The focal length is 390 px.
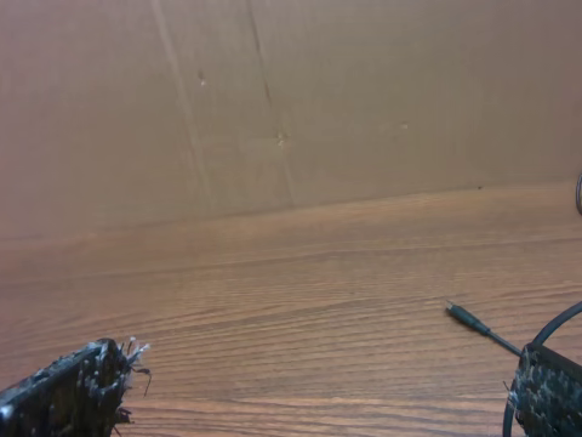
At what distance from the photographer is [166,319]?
0.45 m

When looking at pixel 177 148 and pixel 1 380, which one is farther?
pixel 177 148

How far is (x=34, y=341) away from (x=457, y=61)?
626mm

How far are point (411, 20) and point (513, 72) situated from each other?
15.3 cm

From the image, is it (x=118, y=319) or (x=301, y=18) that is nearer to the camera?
(x=118, y=319)

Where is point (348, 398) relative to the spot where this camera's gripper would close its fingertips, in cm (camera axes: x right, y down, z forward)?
(3.6, 10.5, 20.7)

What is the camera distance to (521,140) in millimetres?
530

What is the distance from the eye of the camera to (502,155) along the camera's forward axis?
54.5 centimetres

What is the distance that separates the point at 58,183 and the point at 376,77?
0.58m

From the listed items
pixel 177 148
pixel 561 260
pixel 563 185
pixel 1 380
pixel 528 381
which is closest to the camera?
pixel 528 381

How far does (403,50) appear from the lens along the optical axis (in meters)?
0.52

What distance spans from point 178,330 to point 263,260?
0.14 metres

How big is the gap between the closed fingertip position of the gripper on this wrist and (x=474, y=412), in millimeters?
231

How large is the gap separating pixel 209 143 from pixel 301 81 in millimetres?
180

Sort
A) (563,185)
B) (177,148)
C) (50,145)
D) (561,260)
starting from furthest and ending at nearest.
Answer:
(50,145) > (177,148) > (563,185) > (561,260)

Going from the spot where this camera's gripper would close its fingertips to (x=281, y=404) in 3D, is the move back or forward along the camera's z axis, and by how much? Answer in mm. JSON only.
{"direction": "forward", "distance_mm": 218}

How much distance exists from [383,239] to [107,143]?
0.49m

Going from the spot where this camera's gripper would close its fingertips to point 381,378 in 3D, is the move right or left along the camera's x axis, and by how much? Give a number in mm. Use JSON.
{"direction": "right", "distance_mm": 64}

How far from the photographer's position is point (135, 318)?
471 millimetres

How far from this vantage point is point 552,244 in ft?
1.34

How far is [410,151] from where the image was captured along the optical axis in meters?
0.57

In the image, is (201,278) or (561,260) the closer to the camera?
(561,260)

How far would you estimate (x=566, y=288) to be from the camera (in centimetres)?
34.4

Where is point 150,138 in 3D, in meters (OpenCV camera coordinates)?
(-0.226, -0.129, 0.661)

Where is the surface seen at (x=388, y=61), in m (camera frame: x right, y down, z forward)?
(0.135, -0.216, 0.529)

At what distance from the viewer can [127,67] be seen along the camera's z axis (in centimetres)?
61.8

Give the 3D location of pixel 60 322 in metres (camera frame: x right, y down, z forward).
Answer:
(-0.278, 0.126, 0.501)
